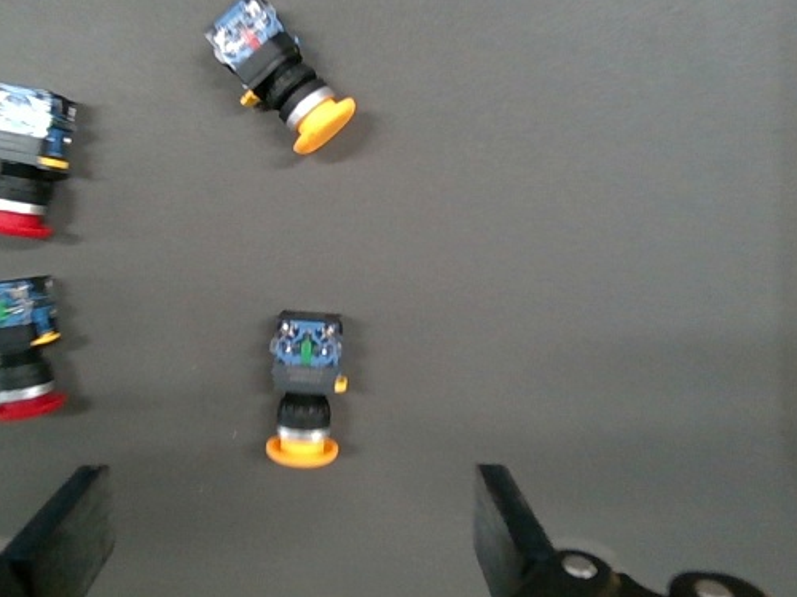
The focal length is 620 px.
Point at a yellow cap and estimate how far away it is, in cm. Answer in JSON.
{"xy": [329, 115], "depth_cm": 30.5}
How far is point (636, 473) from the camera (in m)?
0.351
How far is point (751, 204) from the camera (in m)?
0.327
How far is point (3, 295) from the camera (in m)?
0.341
